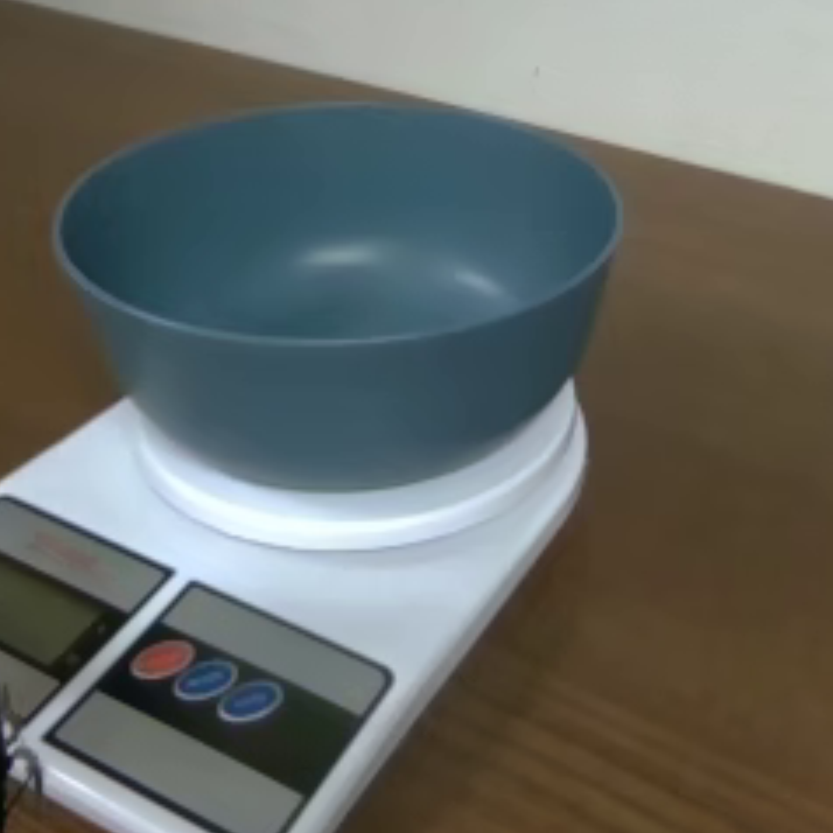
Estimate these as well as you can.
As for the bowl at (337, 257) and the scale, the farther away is the bowl.
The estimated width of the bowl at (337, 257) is 5.2 inches.
